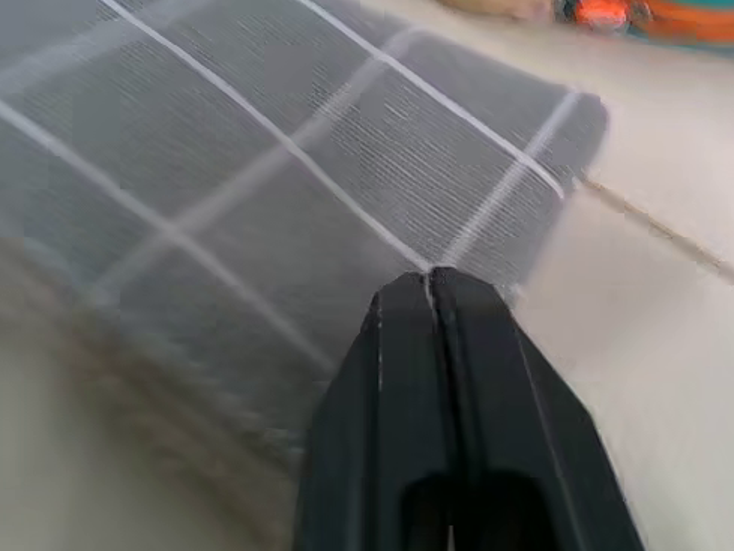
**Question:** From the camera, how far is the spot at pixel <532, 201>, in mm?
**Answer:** I'd say 121 millimeters.

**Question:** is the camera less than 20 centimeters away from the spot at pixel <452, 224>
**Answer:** Yep.

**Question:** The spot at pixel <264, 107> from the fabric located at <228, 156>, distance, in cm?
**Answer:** About 1.6 centimeters, straight-line.

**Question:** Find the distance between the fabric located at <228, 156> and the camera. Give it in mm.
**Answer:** The fabric located at <228, 156> sits about 112 millimeters away.

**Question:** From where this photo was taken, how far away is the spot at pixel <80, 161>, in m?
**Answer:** I'd estimate 0.104 meters.

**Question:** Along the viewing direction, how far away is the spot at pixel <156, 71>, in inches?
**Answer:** That's 4.7 inches.

